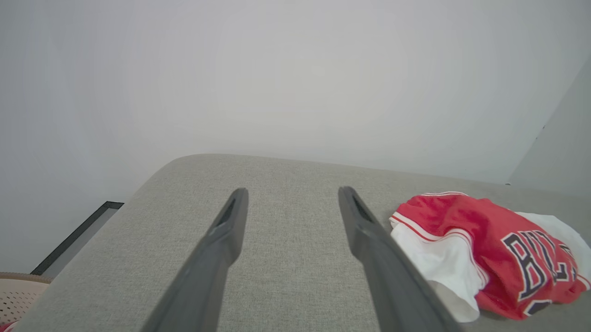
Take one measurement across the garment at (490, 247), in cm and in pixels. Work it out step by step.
Actual span ≈ 12.6 cm
Endpoints: (489, 200), (493, 311)
Span in the image = √((493 − 489)² + (311 − 200)²) = 111 px
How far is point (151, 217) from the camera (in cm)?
32.0
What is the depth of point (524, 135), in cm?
64.5
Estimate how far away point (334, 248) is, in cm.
28.8
